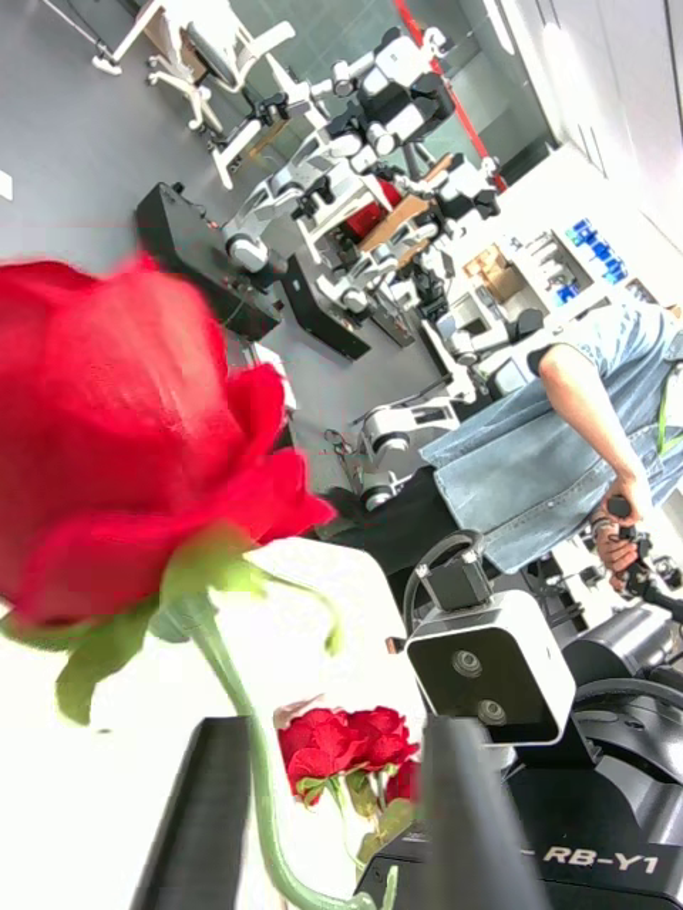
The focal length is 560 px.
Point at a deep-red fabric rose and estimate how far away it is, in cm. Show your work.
Location: (319, 744)
Opposite edges: (287, 766), (349, 728)
Size in pixels = √((349 - 287)² + (766 - 728)²) = 73 px
Real size ≈ 7.3 cm
Depth = focal length × real size / size in pixels = 560 × 7.3 / 73 = 56.0 cm
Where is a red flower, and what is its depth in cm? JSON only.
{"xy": [384, 734], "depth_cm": 61.2}
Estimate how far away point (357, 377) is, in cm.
398.1
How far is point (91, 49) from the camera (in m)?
3.500
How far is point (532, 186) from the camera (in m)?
5.913
